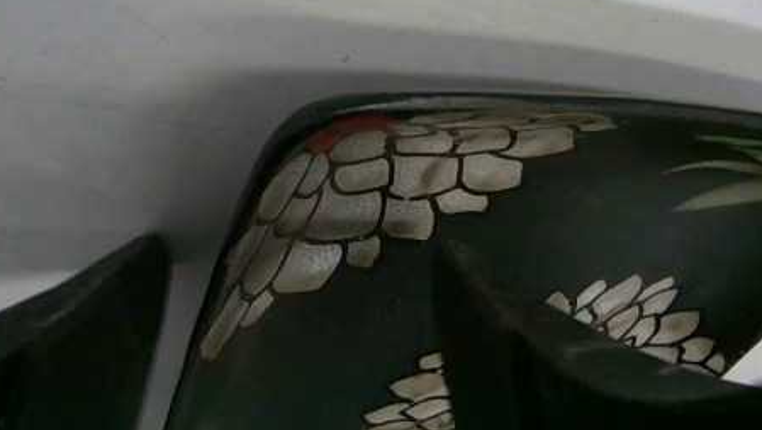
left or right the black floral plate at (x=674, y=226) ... Right.
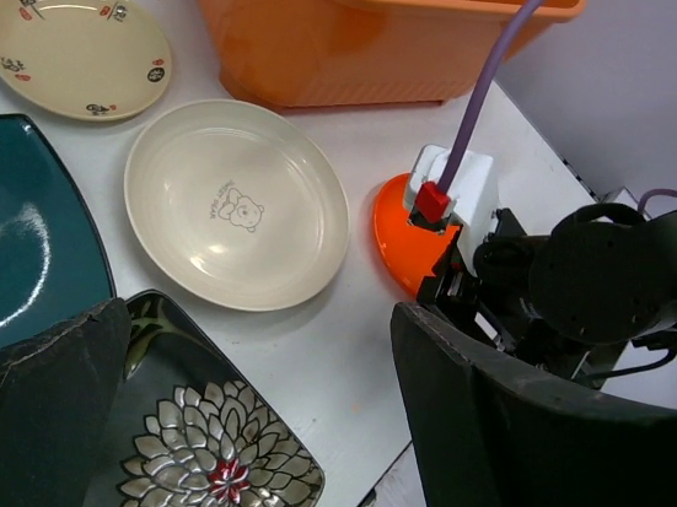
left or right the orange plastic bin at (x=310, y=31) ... Right.
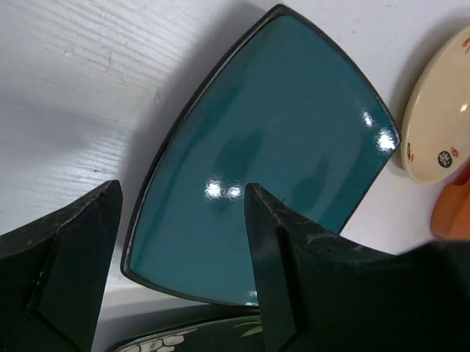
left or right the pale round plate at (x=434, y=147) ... Right.
